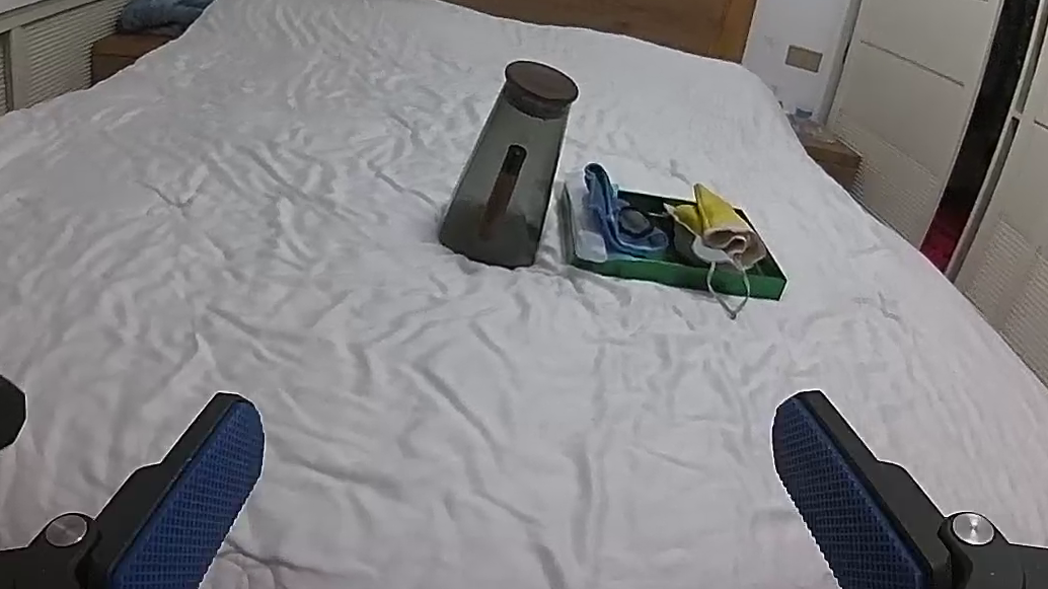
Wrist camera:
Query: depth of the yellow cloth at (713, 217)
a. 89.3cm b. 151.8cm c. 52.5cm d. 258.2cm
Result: a
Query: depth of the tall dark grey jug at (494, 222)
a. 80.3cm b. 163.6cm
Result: a
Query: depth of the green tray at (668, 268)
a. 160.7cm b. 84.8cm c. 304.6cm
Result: b
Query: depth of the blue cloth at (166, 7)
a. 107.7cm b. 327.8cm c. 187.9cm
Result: c
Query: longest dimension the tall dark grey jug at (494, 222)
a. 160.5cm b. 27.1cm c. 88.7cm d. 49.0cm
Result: b
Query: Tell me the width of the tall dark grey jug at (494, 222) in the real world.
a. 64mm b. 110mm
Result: b
